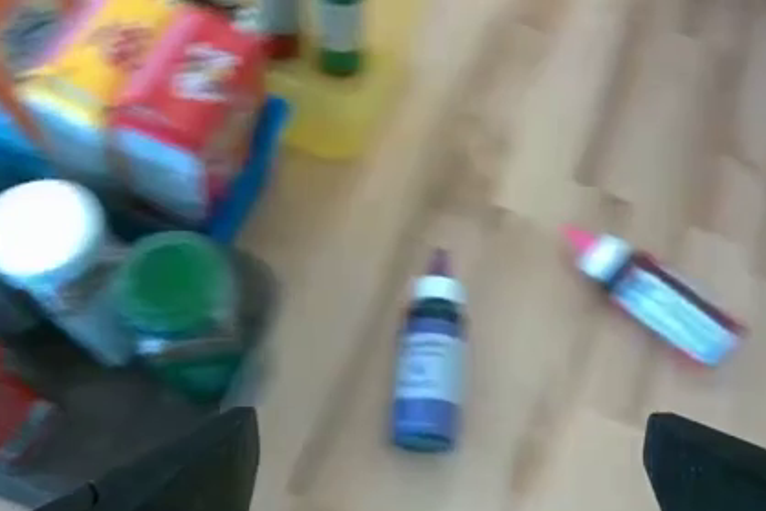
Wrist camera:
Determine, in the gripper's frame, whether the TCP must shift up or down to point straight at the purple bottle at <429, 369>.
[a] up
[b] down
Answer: [b] down
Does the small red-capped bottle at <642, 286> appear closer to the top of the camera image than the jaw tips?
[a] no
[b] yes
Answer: [b] yes
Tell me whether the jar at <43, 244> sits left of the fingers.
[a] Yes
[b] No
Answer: [a] Yes
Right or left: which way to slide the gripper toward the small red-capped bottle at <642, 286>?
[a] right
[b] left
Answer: [a] right
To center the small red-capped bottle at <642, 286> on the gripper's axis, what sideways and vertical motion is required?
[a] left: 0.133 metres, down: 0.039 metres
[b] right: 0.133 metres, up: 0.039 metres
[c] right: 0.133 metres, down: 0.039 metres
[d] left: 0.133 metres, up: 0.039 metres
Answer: [c] right: 0.133 metres, down: 0.039 metres
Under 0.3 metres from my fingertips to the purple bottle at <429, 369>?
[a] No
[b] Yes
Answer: [b] Yes
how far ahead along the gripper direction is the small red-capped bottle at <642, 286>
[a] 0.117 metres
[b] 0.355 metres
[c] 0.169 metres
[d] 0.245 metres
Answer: [d] 0.245 metres
